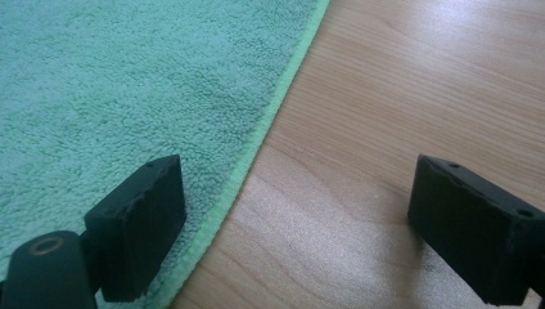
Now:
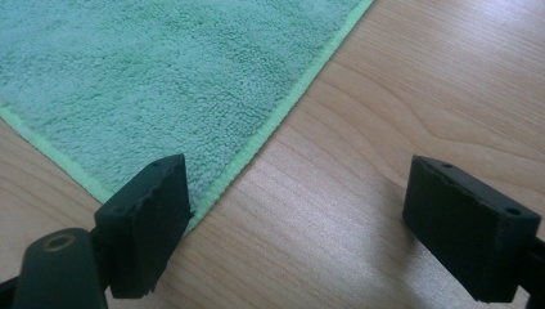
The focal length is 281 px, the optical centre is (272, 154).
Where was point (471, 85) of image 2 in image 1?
[397, 149]
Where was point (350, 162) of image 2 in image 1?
[259, 269]
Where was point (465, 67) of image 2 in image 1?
[391, 127]
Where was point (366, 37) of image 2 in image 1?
[282, 101]
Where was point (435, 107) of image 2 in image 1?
[358, 182]
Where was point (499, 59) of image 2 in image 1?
[426, 114]
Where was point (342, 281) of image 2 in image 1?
out of view
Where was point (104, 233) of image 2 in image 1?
on the gripper
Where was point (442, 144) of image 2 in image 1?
[368, 231]
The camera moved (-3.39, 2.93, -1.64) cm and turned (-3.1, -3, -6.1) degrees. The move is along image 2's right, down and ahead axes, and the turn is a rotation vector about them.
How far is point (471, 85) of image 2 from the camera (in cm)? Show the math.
Match in image 1: (397, 149)
Lens distortion: small
Corrected for the turn = (397, 149) rotated by (3.1, 3, 6.1) degrees = (416, 148)
Shift in y = 148 - 85 = 63 px
Pixels from centre = 148 - 154 = -6 px
Depth = (focal length * move down - pixels from centre * move ahead) / shift = (281 * 2.93 - (-6) * (-1.64)) / 63 = (823.33 - 9.84) / 63 = 813.49 / 63 = 12.9 cm
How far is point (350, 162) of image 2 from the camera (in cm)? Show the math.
Match in image 1: (259, 269)
Lens distortion: small
Corrected for the turn = (259, 269) rotated by (3.1, 3, 6.1) degrees = (263, 250)
Shift in y = 250 - 162 = 88 px
Pixels from centre = 250 - 154 = 96 px
Depth = (focal length * move down - pixels from centre * move ahead) / shift = (281 * 2.93 - 96 * (-1.64)) / 88 = (823.33 - (-157.44)) / 88 = 980.77 / 88 = 11.1 cm
